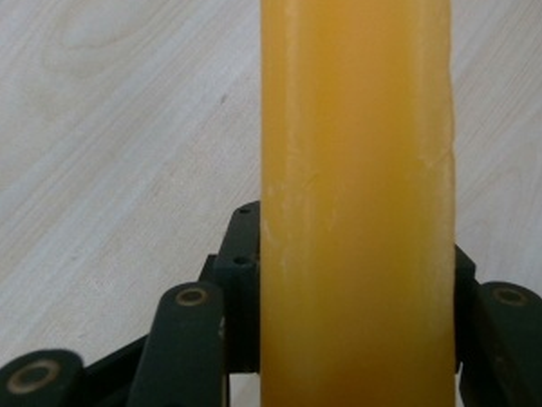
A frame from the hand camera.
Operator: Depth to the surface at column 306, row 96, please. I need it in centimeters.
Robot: 6.5 cm
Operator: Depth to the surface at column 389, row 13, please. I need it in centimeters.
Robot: 6.3 cm
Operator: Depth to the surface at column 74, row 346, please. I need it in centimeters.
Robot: 15.7 cm
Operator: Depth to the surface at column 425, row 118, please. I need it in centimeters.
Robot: 6.4 cm
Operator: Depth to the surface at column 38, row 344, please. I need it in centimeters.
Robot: 15.7 cm
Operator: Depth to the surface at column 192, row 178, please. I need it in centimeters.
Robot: 17.1 cm
